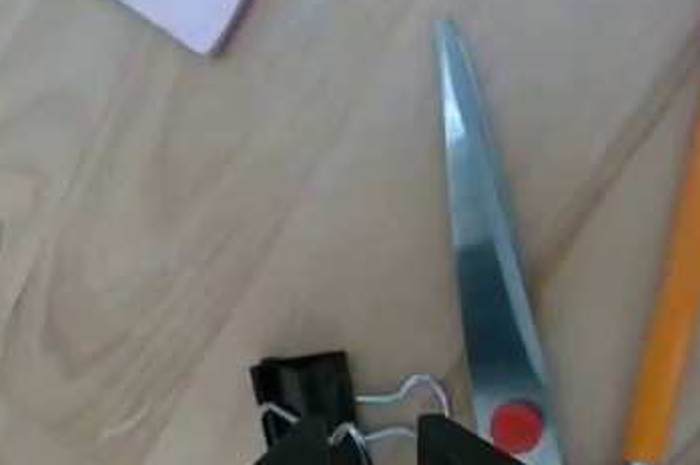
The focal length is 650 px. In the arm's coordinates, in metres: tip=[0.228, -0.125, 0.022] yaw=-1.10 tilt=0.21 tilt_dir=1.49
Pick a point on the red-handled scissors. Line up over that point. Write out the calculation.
Red-handled scissors: at (492, 317)
Going straight down, the gripper lands at: (380, 372)
Gap right in the picture ~ 0.022 m
Gap up in the picture ~ 0.013 m
Picture right, in the arm's axes = (cos(yaw), sin(yaw)) = (cos(-1.10), sin(-1.10)) = (0.454, -0.891)
Picture up, in the arm's axes = (-sin(yaw), cos(yaw)) = (0.891, 0.454)
Move = gap right * picture right + gap up * picture up = 0.022 * (0.454, -0.891) + 0.013 * (0.891, 0.454) = (0.022, -0.014) m
Goal = tip + move = (0.228, -0.125) + (0.022, -0.014) = (0.250, -0.139) m
Length of the move = sqrt(0.022**2 + (-0.014)**2) = 0.026 m
Lined up to begin with (within 0.02 m)? 0.026 >= 0.02, so no
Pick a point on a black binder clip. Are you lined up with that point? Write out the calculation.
Black binder clip: at (305, 389)
Going straight down, the gripper lands at: (380, 372)
Gap right in the picture ~ -0.017 m
Gap up in the picture ~ -0.004 m
Picture right, in the arm's axes = (cos(yaw), sin(yaw)) = (cos(-1.10), sin(-1.10)) = (0.454, -0.891)
Picture up, in the arm's axes = (-sin(yaw), cos(yaw)) = (0.891, 0.454)
Move = gap right * picture right + gap up * picture up = -0.017 * (0.454, -0.891) + (-0.004) * (0.891, 0.454) = (-0.011, 0.013) m
Goal = tip + move = (0.228, -0.125) + (-0.011, 0.013) = (0.217, -0.112) m
Length of the move = sqrt((-0.011)**2 + 0.013**2) = 0.017 m
Lined up (within 0.02 m)? 0.017 < 0.02, so yes
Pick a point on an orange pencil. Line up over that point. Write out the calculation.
Orange pencil: at (692, 217)
Going straight down, the gripper lands at: (380, 372)
Gap right in the picture ~ 0.057 m
Gap up in the picture ~ 0.035 m
Picture right, in the arm's axes = (cos(yaw), sin(yaw)) = (cos(-1.10), sin(-1.10)) = (0.454, -0.891)
Picture up, in the arm's axes = (-sin(yaw), cos(yaw)) = (0.891, 0.454)
Move = gap right * picture right + gap up * picture up = 0.057 * (0.454, -0.891) + 0.035 * (0.891, 0.454) = (0.057, -0.035) m
Goal = tip + move = (0.228, -0.125) + (0.057, -0.035) = (0.285, -0.160) m
Length of the move = sqrt(0.057**2 + (-0.035)**2) = 0.067 m
Lined up to begin with (within 0.02 m)? 0.067 >= 0.02, so no
